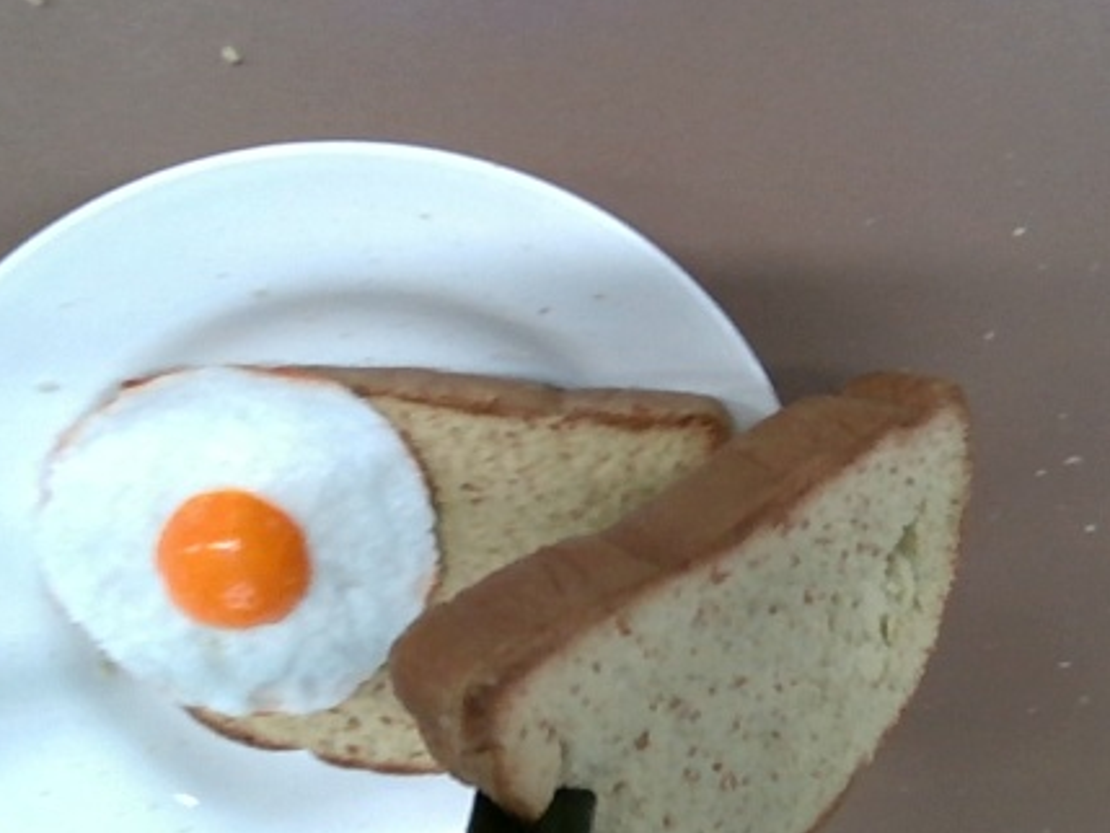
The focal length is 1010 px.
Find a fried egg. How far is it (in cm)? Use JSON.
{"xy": [239, 521], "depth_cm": 22.8}
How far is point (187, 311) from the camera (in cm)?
22.6
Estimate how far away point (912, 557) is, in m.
0.21
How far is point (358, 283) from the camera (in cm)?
23.5
